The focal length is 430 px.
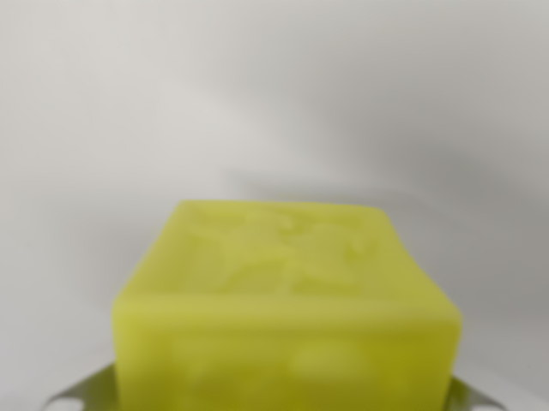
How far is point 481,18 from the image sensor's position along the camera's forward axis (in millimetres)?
138

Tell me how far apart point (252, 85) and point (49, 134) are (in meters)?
0.07

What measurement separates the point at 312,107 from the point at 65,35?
81 mm

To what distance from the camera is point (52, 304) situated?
6.49 inches

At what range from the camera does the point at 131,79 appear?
0.14m

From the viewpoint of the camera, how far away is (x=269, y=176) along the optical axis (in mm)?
152

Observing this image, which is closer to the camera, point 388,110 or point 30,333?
point 388,110

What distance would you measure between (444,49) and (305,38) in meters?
0.04

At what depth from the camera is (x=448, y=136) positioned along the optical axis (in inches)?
5.84

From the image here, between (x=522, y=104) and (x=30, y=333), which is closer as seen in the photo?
(x=522, y=104)

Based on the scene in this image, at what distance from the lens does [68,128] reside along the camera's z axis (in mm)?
146

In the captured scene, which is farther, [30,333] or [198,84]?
[30,333]

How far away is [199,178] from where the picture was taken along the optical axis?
15.1 centimetres

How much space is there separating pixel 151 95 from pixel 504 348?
163mm

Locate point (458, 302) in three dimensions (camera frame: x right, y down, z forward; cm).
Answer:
(6.8, 3.7, 16.6)

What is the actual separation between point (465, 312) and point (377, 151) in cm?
7.2

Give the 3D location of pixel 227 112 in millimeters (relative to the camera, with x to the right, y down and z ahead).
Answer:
(-18, -32, 145)

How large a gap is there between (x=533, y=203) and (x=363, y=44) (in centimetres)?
8.3

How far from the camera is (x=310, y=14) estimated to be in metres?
0.14

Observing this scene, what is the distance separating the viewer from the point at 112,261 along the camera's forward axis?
160 millimetres

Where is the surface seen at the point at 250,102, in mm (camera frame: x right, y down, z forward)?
(-10, -35, 144)
